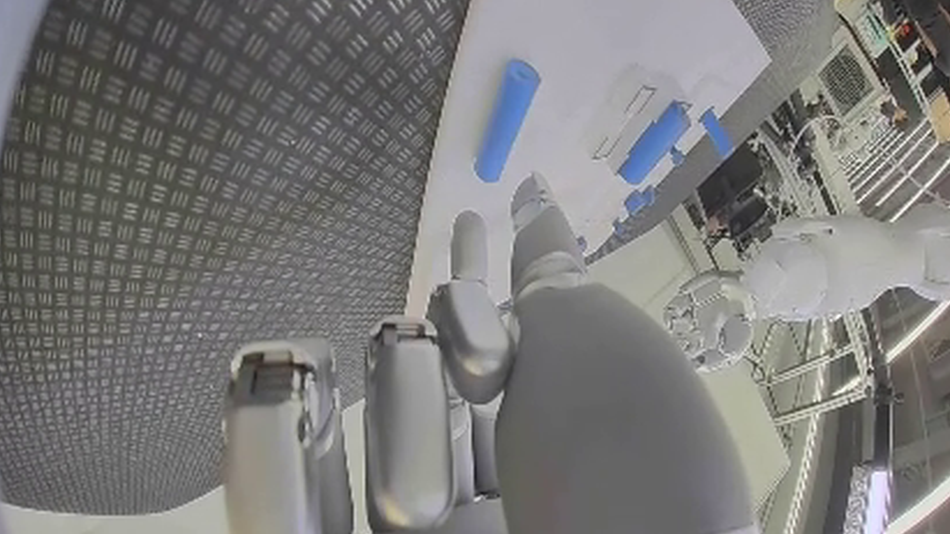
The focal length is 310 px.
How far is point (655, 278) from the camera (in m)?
1.435
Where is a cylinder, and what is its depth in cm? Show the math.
Pixel: (509, 119)
Endpoints: (486, 182), (526, 63)
Size in pixels = √((526 − 486)² + (182 − 63)²) = 126 px
Actual size ≈ 4.9 cm
Distance = focal length × actual size ÷ size in pixels = 310 × 4.9 ÷ 126 = 12.1 cm
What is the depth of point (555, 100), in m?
0.149
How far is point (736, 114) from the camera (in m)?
0.365
